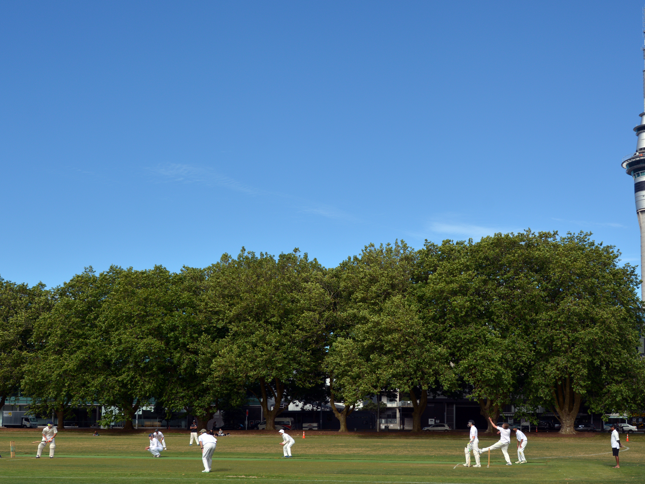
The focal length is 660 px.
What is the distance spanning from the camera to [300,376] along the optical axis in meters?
67.8

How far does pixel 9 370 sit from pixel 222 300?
85.6 ft

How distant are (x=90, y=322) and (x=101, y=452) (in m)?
35.1

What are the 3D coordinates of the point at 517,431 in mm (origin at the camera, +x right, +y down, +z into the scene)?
(9281, 9002, 31425)

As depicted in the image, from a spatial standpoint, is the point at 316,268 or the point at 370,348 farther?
the point at 316,268

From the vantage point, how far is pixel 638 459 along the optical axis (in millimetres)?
34871

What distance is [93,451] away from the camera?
41.5m

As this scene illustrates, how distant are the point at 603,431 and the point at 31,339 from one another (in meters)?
66.4

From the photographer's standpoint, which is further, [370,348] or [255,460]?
[370,348]

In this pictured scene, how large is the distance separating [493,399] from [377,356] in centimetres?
1114

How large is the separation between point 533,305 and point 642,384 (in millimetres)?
11582

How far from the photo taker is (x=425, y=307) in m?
64.4

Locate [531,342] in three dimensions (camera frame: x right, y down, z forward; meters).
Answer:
(19.33, 9.31, 60.94)

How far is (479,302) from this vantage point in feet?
203

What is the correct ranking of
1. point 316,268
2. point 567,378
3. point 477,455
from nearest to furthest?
point 477,455
point 567,378
point 316,268

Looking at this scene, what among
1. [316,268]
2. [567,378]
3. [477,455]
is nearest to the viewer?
[477,455]

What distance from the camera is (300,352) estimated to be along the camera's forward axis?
6615 centimetres

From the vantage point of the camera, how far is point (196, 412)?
6896 cm

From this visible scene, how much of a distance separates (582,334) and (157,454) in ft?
121

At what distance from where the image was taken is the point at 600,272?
60772mm

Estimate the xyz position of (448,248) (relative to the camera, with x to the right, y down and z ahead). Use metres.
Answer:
(13.00, 0.71, 68.17)

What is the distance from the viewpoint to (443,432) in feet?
236

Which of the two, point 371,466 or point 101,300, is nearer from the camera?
point 371,466
